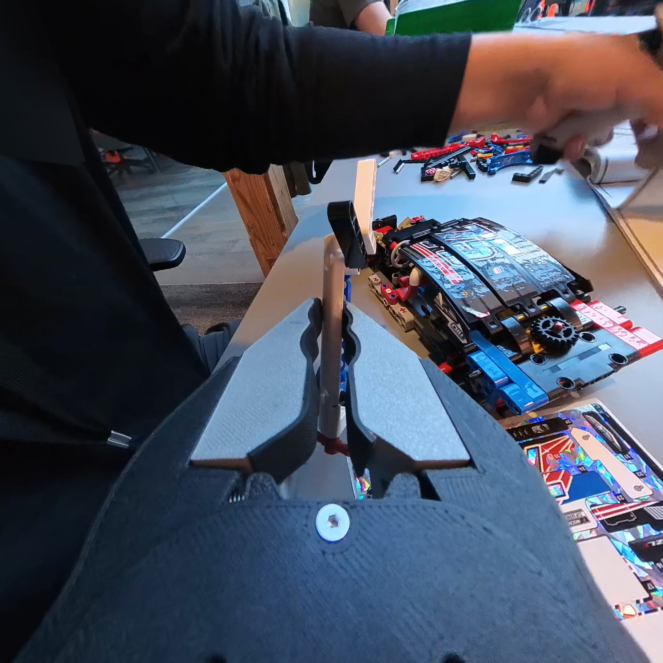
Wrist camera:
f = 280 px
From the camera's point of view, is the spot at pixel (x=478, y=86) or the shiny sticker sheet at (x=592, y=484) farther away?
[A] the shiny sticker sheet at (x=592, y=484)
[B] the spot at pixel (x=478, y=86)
B
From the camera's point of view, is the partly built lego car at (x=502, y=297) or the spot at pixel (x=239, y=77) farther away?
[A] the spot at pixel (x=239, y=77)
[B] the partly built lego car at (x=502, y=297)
A
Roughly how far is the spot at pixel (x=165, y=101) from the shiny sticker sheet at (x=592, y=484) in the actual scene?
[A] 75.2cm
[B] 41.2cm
B
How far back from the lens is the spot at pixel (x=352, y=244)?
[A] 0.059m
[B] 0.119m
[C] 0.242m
B
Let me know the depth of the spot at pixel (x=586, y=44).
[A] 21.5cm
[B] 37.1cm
A
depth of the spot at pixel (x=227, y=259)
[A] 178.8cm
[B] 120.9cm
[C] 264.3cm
A
